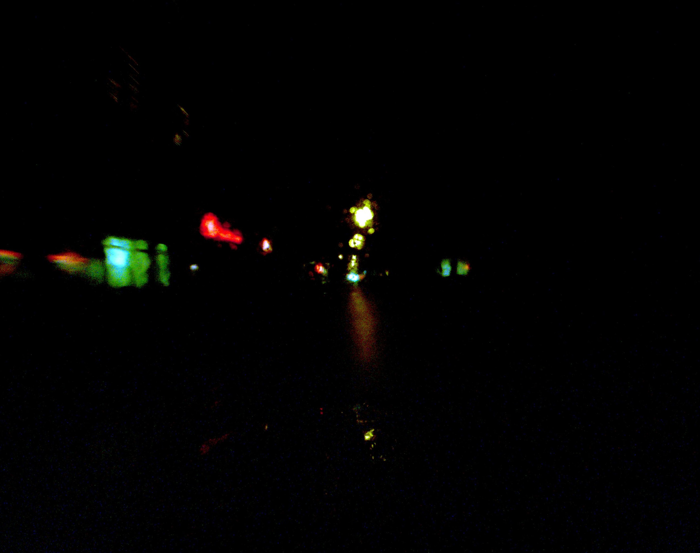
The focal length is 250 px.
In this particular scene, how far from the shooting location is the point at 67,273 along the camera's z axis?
7975 millimetres

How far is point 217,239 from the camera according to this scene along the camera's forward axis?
1312cm

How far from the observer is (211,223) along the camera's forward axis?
12301mm

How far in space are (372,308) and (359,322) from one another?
3.08 meters

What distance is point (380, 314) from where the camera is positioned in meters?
9.98

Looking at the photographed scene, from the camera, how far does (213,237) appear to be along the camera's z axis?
41.6 ft

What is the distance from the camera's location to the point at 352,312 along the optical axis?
1087 centimetres

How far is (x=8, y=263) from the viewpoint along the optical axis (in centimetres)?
678

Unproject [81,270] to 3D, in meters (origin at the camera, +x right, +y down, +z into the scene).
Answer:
(-9.16, -0.28, 8.35)

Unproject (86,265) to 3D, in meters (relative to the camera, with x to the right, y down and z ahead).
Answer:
(-9.43, -0.49, 8.73)

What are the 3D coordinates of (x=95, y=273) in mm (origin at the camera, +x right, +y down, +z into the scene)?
(-9205, -220, 8850)

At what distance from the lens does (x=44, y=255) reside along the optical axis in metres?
5.73

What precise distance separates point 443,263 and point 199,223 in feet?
69.8

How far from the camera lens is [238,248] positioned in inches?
606
